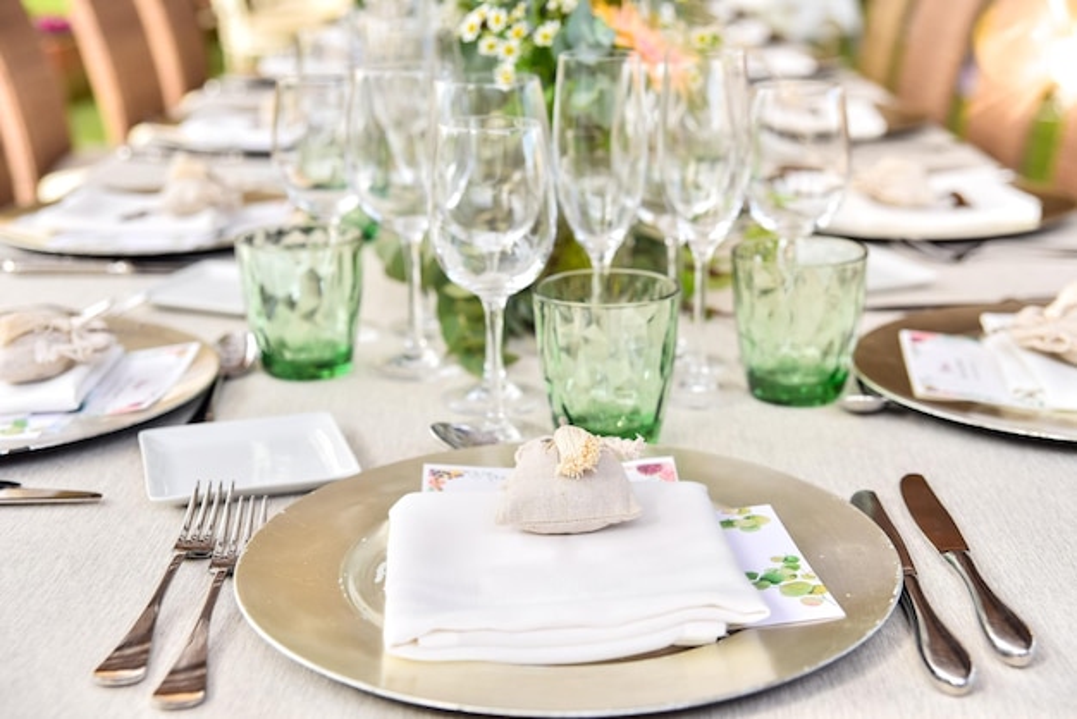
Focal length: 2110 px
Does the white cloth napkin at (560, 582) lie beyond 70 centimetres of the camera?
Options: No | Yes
Yes
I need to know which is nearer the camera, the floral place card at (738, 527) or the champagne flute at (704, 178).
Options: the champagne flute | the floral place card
the floral place card
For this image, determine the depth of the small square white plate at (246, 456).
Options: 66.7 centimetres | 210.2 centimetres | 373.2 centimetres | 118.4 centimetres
118.4 centimetres
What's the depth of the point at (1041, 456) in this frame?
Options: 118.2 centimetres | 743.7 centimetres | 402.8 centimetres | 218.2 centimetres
118.2 centimetres
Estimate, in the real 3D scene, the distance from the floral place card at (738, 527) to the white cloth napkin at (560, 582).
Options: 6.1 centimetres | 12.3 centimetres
12.3 centimetres
